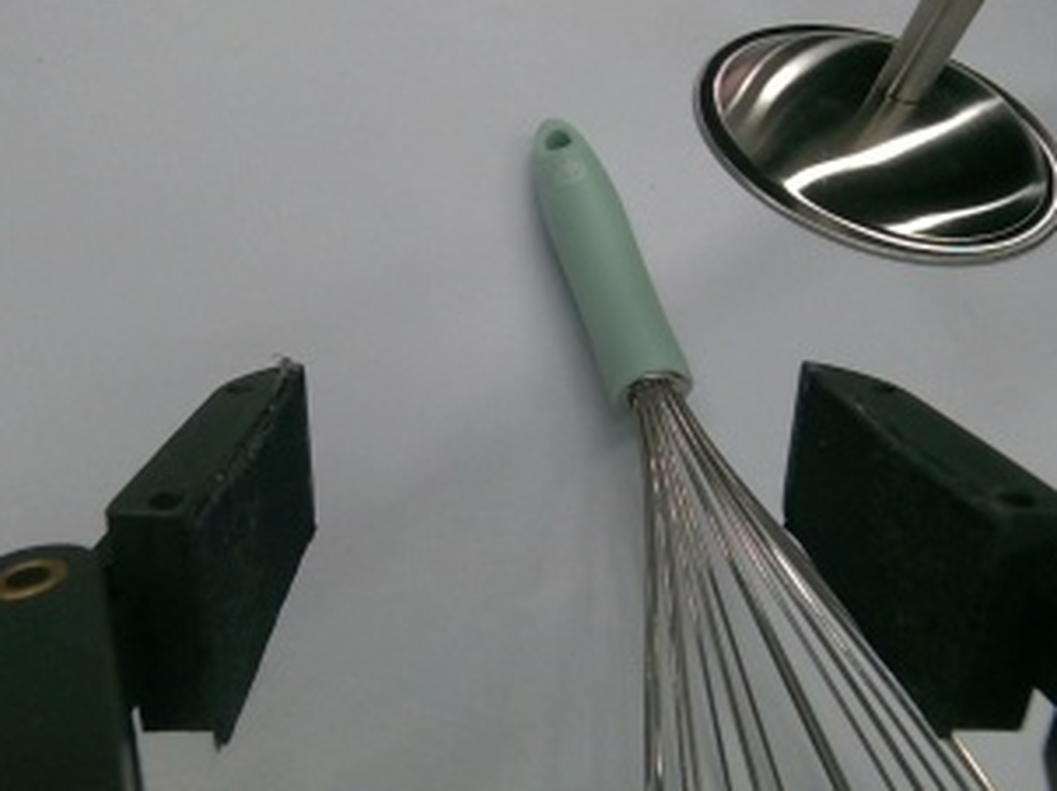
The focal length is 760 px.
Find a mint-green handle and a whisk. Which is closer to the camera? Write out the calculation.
Mint-green handle: pixel (624, 320), depth ≈ 20.3 cm
Whisk: pixel (778, 712), depth ≈ 16.7 cm
Comparison: 16.7 < 20.3
Closer: whisk
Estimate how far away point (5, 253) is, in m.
0.23
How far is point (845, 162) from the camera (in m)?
0.28
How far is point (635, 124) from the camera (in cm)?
29.4
